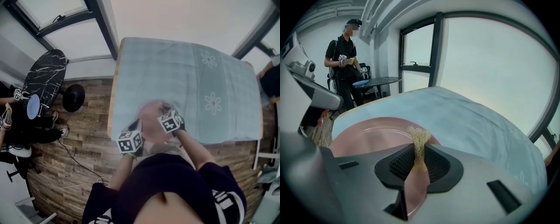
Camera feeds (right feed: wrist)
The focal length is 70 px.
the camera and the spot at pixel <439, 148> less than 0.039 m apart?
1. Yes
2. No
2.
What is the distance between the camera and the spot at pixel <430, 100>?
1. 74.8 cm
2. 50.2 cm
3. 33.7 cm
3.
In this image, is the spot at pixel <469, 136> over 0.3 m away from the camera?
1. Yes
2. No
2.
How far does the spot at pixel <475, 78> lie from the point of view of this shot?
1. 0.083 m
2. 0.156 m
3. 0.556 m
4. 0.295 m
3.
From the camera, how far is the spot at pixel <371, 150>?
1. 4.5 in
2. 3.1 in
1.
